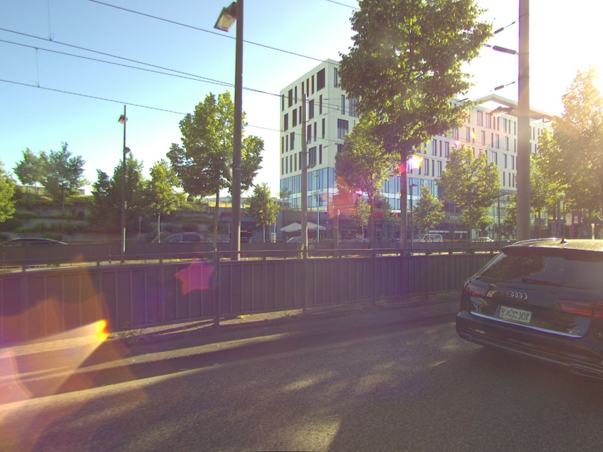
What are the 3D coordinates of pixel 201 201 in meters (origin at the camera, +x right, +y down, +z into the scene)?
(-14.44, -3.36, 53.02)

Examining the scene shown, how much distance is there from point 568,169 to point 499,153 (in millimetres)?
71155

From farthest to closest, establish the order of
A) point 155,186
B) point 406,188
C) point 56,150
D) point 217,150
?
1. point 56,150
2. point 155,186
3. point 217,150
4. point 406,188

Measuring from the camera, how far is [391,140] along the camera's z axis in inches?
295

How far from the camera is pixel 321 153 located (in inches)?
2089

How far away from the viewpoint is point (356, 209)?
37.8m

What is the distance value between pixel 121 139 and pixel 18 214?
28443mm

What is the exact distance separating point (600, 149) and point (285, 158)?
2010 inches

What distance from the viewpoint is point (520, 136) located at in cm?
1055

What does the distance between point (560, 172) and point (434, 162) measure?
54323mm

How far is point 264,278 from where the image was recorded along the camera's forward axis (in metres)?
5.32

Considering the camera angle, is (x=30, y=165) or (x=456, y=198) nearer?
(x=456, y=198)

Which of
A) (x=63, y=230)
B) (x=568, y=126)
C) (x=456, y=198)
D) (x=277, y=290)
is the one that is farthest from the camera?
(x=63, y=230)

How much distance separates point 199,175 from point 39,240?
656cm

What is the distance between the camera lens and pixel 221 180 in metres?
16.4

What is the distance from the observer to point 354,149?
69.4 feet

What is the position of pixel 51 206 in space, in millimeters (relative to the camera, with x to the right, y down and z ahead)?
(-27233, -2032, 39528)

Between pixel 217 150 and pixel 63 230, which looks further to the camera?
pixel 63 230

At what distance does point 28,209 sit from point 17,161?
14.5 metres

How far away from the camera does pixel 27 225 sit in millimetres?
34533

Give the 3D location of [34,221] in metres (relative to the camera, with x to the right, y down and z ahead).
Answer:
(-25.61, -0.44, 34.71)

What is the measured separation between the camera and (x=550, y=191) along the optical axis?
106 ft

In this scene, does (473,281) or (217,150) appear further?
(217,150)
